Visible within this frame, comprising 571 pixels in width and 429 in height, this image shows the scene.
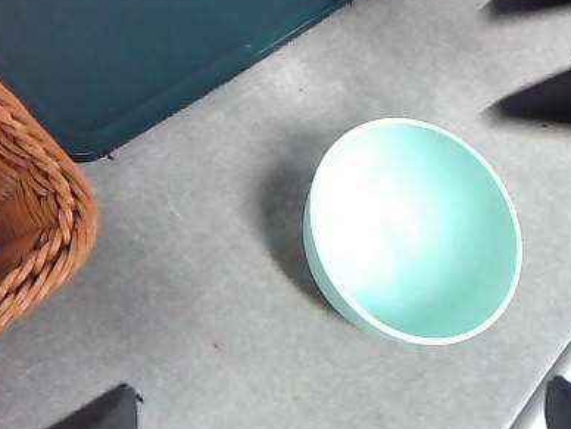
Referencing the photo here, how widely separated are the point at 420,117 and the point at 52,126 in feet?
0.714

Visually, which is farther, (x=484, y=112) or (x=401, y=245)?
(x=484, y=112)

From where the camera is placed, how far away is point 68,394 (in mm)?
308

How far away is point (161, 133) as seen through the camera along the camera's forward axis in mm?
365

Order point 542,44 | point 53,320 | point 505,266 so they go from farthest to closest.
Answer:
point 542,44
point 505,266
point 53,320

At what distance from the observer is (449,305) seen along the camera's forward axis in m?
0.351

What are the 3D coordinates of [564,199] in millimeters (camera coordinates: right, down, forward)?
(189, -10, 441)

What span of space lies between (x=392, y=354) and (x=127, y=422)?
262 millimetres

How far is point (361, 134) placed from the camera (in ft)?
1.164

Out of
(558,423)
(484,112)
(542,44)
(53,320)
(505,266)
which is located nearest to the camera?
(558,423)

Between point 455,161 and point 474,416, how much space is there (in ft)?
0.475

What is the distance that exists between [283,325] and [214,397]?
51 mm

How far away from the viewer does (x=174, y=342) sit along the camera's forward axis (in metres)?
0.329

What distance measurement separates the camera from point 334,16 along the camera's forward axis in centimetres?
43.0

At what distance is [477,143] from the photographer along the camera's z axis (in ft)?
1.425

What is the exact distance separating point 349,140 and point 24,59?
0.550 feet

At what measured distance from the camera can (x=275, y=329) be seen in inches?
13.67

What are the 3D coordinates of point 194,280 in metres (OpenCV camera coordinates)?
(-0.046, 0.034, 0.343)

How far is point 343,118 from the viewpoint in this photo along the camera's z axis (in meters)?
0.406

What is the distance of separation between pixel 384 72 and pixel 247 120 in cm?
10.2

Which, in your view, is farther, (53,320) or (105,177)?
(105,177)

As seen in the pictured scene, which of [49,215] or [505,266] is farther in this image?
[505,266]

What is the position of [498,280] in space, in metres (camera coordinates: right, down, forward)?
(0.111, 0.035, 0.341)
